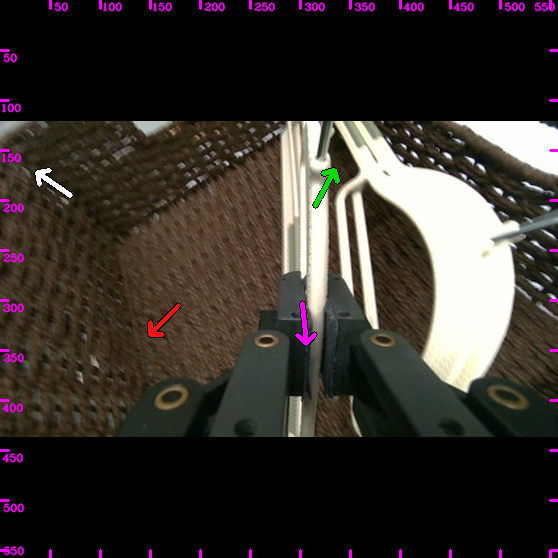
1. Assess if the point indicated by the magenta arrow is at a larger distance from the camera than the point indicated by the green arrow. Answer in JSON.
{"answer": false}
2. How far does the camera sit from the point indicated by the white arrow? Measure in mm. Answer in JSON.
{"answer_mm": 213}
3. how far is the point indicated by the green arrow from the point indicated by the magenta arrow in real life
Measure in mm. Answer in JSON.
{"answer_mm": 217}
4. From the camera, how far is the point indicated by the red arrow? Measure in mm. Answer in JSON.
{"answer_mm": 236}
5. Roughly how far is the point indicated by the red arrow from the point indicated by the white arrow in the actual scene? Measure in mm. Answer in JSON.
{"answer_mm": 147}
